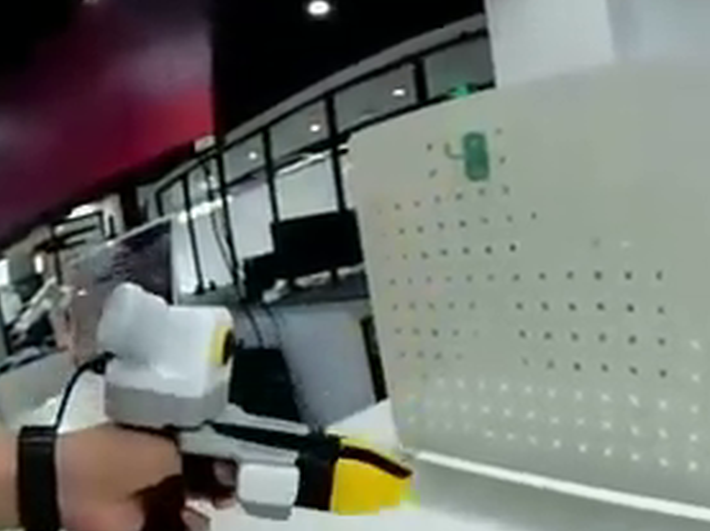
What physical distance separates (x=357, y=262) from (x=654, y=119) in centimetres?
287.9

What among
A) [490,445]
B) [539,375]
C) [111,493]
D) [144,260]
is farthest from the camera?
[144,260]

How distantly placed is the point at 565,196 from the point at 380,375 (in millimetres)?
2097

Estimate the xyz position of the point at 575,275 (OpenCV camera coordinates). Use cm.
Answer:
(17.5, 0.4, 41.2)

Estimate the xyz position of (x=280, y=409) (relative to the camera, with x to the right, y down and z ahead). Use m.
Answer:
(-0.388, 0.701, 2.662)

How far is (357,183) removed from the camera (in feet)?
1.939

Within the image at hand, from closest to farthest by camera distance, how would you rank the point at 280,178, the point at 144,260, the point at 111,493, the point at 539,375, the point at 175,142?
the point at 111,493, the point at 539,375, the point at 175,142, the point at 144,260, the point at 280,178

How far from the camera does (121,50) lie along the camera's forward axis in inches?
28.56

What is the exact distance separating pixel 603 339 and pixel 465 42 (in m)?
3.911

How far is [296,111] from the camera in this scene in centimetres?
527.0

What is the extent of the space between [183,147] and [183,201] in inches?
240.60

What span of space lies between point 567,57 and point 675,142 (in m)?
2.530

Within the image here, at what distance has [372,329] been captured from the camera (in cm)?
243.2

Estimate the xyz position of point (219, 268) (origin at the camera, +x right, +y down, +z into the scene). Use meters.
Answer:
(-1.559, -0.032, 6.131)

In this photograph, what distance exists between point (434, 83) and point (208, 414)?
4155 millimetres

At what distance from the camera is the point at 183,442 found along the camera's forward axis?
27.1 cm

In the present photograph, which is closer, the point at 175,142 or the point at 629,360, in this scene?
the point at 629,360

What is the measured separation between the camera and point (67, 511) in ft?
0.827

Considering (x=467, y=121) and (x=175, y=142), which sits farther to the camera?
(x=175, y=142)

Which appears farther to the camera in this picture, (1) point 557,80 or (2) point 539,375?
(2) point 539,375

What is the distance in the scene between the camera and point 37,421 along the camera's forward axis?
77.7 cm

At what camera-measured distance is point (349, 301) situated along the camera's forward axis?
2.434m

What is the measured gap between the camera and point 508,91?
43.5cm
